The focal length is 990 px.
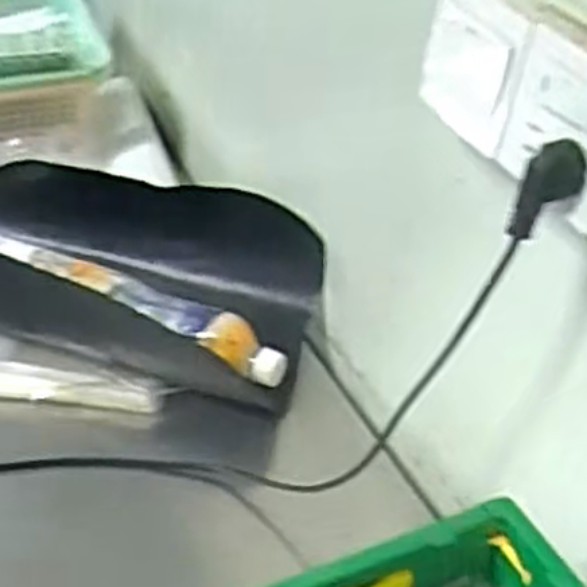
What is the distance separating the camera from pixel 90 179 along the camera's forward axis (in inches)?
37.06

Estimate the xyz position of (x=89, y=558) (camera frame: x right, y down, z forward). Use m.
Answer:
(-0.155, 0.201, 0.733)

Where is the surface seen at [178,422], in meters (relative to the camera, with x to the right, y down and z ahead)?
(-0.099, 0.111, 0.842)

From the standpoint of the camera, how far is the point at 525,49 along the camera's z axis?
1.932ft

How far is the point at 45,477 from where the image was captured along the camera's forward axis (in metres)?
0.776

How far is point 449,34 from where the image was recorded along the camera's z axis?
2.084 feet

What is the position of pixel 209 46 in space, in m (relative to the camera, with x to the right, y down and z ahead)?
(-0.093, -0.269, 1.097)

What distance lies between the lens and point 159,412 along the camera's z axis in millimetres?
840

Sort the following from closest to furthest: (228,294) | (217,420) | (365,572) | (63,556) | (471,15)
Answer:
(365,572) < (471,15) < (63,556) < (217,420) < (228,294)

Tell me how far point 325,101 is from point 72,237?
1.368 feet

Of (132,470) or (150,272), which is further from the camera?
(150,272)

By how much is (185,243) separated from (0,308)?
0.610 ft

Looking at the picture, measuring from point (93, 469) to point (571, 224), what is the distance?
1.383 feet

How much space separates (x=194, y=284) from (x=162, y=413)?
15.0cm

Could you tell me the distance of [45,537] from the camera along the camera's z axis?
2.401 ft

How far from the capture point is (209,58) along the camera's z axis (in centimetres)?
110.3

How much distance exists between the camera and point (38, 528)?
73.5 cm

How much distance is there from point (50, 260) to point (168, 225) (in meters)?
0.132

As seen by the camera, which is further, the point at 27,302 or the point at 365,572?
the point at 27,302

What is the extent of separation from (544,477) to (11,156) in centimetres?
61.7

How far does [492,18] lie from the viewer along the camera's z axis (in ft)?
1.985

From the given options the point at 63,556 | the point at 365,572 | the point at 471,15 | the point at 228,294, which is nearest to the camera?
the point at 365,572

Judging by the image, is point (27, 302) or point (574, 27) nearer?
point (574, 27)
